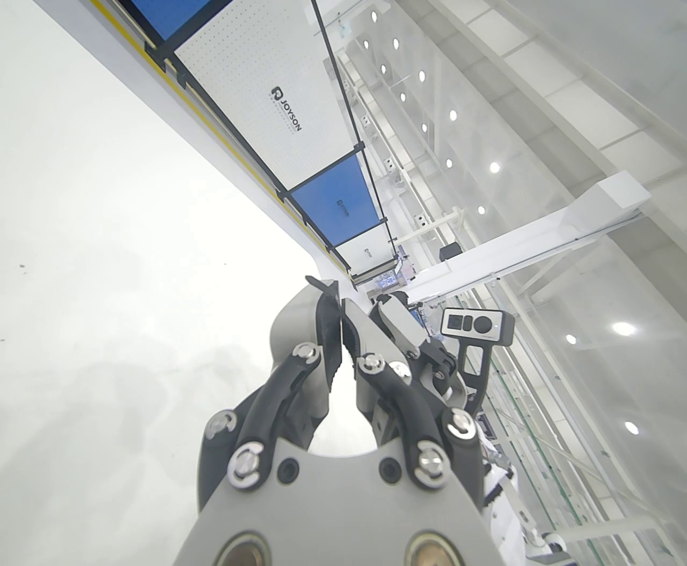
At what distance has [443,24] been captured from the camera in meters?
4.192

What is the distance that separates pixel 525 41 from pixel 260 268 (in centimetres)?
551.8

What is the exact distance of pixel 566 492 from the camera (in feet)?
14.458

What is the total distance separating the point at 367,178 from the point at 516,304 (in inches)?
154.68

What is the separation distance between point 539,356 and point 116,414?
607.2cm

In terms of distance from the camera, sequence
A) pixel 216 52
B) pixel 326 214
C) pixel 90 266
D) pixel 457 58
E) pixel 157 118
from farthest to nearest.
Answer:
pixel 457 58
pixel 326 214
pixel 216 52
pixel 157 118
pixel 90 266

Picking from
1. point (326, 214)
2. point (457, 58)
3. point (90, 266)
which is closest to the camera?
point (90, 266)

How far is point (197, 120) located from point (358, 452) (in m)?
2.122

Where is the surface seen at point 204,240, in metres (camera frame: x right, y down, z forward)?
(-0.187, -0.080, 0.331)

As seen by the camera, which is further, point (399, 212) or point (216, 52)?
point (399, 212)

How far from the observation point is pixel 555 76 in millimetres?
3131

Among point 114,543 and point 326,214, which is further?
point 326,214

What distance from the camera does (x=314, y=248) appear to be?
10.138 feet

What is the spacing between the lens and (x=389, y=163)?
5.853 meters

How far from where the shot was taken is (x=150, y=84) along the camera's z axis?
1.316 meters

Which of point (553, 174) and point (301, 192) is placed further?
point (553, 174)

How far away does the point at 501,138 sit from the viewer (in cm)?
398.9

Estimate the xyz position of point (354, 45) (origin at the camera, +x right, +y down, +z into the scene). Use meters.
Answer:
(0.368, -6.552, 6.132)

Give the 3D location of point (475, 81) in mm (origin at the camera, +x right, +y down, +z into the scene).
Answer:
(2347, -3785, 4128)

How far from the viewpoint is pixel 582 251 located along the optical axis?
3.549m

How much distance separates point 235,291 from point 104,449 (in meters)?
0.225

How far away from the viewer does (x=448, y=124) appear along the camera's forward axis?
16.244 feet

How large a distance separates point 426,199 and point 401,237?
1418 mm
